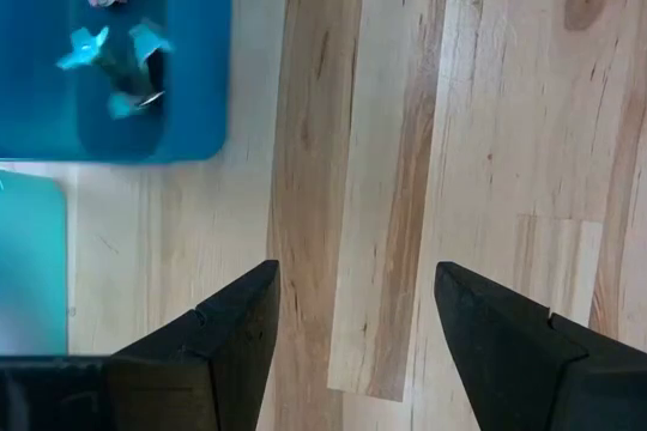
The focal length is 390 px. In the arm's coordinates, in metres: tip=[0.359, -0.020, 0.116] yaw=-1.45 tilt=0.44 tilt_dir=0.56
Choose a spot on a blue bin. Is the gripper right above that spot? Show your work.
Blue bin: at (26, 111)
Spot straight below the gripper: (382, 262)
Gap right in the image ≈ -0.224 m
Gap up in the image ≈ 0.096 m
Image right, in the arm's axes = (cos(yaw), sin(yaw)) = (cos(-1.45), sin(-1.45)) = (0.121, -0.993)
Image up, in the arm's axes = (-sin(yaw), cos(yaw)) = (0.993, 0.121)
Move = gap right × image right + gap up × image up = -0.224 × (0.121, -0.993) + 0.096 × (0.993, 0.121) = (0.068, 0.234) m
Target = tip + move = (0.359, -0.020) + (0.068, 0.234) = (0.427, 0.214) m
Length of the move = √(0.068² + 0.234²) = 0.244 m
Lined up (within 0.02 m)? 0.244 ≥ 0.02, so no
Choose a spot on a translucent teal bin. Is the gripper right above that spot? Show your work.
Translucent teal bin: at (2, 207)
Spot straight below the gripper: (382, 262)
Gap right in the image ≈ -0.203 m
Gap up in the image ≈ 0.032 m
Image right, in the arm's axes = (cos(yaw), sin(yaw)) = (cos(-1.45), sin(-1.45)) = (0.121, -0.993)
Image up, in the arm's axes = (-sin(yaw), cos(yaw)) = (0.993, 0.121)
Move = gap right × image right + gap up × image up = -0.203 × (0.121, -0.993) + 0.032 × (0.993, 0.121) = (0.007, 0.205) m
Target = tip + move = (0.359, -0.020) + (0.007, 0.205) = (0.366, 0.185) m
Length of the move = √(0.007² + 0.205²) = 0.205 m
Lined up (within 0.02 m)? 0.205 ≥ 0.02, so no
